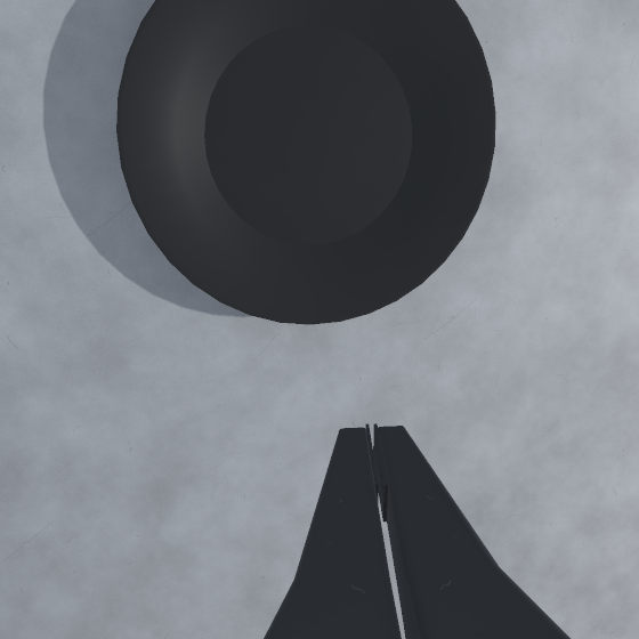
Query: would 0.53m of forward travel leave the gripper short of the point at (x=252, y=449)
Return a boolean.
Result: False
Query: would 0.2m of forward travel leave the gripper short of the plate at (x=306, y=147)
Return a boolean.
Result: True
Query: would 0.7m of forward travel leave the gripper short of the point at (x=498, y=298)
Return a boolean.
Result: False
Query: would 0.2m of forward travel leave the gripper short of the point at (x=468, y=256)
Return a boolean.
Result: True
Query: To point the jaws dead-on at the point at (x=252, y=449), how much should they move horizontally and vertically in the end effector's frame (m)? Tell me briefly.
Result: Just 0.050m left and 0.227m down.
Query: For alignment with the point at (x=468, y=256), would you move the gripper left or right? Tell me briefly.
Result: Pretty sure it's right.
